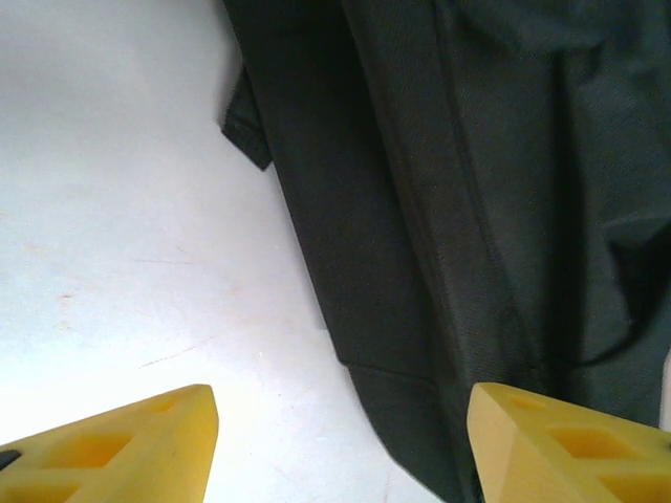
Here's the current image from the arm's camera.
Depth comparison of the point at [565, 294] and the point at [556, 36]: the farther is the point at [565, 294].
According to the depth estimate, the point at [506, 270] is fifteen centimetres from the camera.
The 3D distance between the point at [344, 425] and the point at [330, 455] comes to two centimetres.
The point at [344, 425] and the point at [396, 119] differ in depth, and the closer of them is the point at [396, 119].
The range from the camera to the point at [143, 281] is seventeen centimetres.
